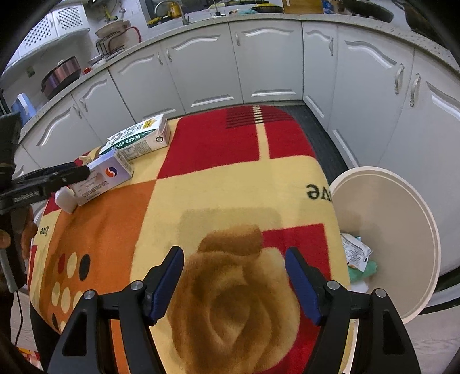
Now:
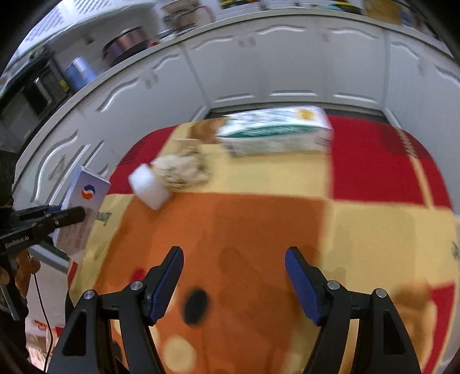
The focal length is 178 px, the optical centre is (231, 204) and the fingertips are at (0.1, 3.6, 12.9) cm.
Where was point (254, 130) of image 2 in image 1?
[116, 145]
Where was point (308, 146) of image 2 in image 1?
[151, 146]
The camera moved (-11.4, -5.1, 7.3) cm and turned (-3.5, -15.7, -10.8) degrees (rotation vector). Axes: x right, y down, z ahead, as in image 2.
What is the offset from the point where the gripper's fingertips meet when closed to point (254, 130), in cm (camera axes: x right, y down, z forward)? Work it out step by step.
Match in image 1: (116, 145)
Lens distortion: too large to triangulate
Depth ≈ 17.2 cm
Right of the camera ≈ 2.4 cm
Down from the camera ≈ -7.6 cm
From the fingertips = (right, down, depth) - fingertips = (2.4, -7.6, 17.2) - (0.1, 3.6, 12.9) = (2.3, -11.2, 4.3) cm
Between the fingers? no
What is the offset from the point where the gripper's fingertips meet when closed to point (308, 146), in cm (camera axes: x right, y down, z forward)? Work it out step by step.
Match in image 1: (151, 146)
Lens distortion: too large to triangulate
Depth ≈ 17.2 cm
Right of the camera ≈ 8.4 cm
Down from the camera ≈ -6.2 cm
From the fingertips = (right, down, depth) - fingertips = (8.4, -6.2, 17.2) - (0.1, 3.6, 12.9) = (8.3, -9.8, 4.3) cm
Between the fingers? no
